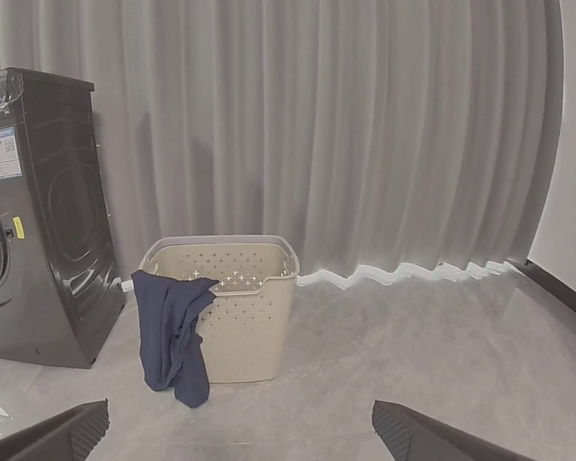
Input: What's the camera depth reading for the spot at x=124, y=108? (Unit: millimetres) Roughly is fine. Reply in plain English.
Output: Approximately 943 millimeters.
Input: Along the viewing direction, how far away is the grey washing machine located at x=59, y=204? (Unit: millimetres) Roughly is fine. Reply in plain English.
Output: 574 millimeters.
Input: How far is the spot at x=225, y=93 from where the picture was taken? (Unit: millimetres) Roughly is fine. Reply in plain English.
Output: Roughly 961 millimeters from the viewpoint.
